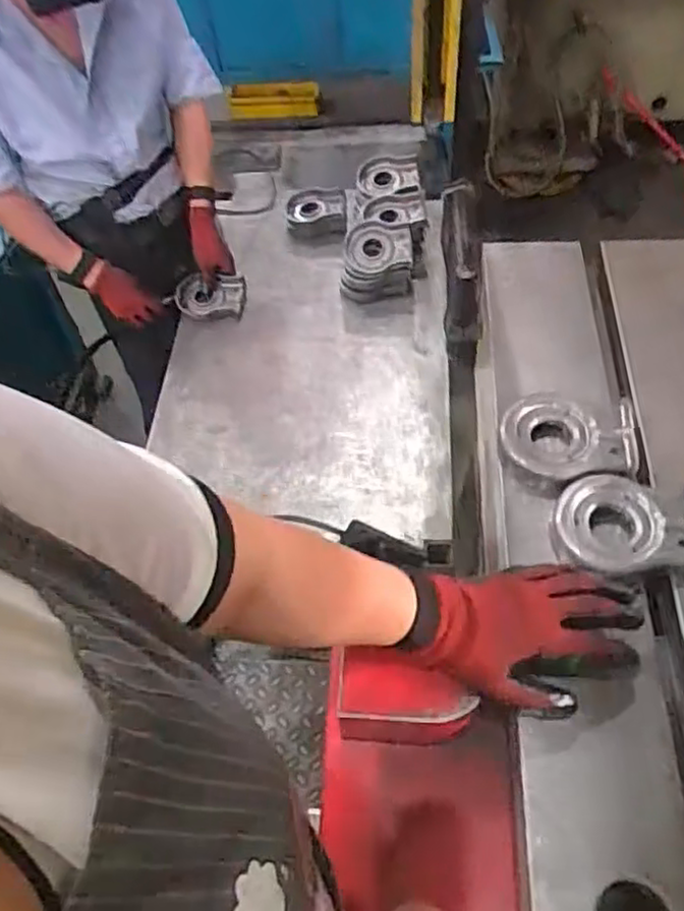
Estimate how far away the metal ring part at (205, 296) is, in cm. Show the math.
Edges: (173, 297), (247, 296)
Actual size: about 14.3 cm
Size in the image = sqrt((247 - 173)^2 + (297 - 296)^2) = 74 px
Focal length: about 720 px
Depth = focal length * actual size / size in the image = 720 * 14.3 / 74 = 139.1 cm
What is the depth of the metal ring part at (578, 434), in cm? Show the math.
Edges: (498, 439), (636, 439)
Actual size: about 13.2 cm
Size in the image = 636 - 498 = 138 px
Depth = focal length * actual size / size in the image = 720 * 13.2 / 138 = 68.9 cm
